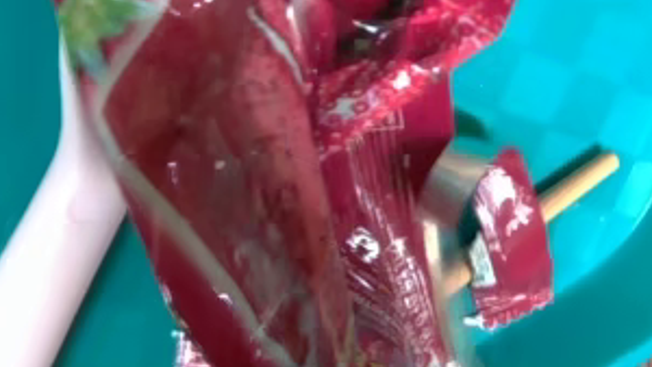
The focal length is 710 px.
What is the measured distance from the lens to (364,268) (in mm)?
81

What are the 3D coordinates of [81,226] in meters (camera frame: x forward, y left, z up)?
(0.107, 0.036, -0.007)

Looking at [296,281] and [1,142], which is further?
[1,142]

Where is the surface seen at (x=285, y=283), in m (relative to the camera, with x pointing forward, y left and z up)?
(0.076, 0.004, -0.011)

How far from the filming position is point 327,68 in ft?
0.263

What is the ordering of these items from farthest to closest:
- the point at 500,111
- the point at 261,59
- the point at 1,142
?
1. the point at 500,111
2. the point at 1,142
3. the point at 261,59

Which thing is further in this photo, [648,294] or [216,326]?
[648,294]

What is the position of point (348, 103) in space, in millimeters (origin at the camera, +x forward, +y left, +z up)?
(80, -3, 9)

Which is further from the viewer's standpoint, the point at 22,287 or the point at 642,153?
the point at 642,153

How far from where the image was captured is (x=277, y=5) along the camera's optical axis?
0.075 metres

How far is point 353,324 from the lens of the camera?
0.076 metres

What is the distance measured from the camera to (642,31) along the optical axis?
133mm

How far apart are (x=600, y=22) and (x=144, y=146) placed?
0.091 metres

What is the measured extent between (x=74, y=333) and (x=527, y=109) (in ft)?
0.295

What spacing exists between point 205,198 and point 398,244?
23 millimetres

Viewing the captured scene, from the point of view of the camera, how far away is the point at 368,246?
0.081 meters

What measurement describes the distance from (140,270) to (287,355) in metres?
0.050

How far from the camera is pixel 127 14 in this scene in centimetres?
7.9

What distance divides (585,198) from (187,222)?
94mm

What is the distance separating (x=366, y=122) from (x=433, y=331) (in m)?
0.027

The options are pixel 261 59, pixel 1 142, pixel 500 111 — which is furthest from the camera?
pixel 500 111

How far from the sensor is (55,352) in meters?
0.114

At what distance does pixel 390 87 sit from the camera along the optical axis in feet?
0.264
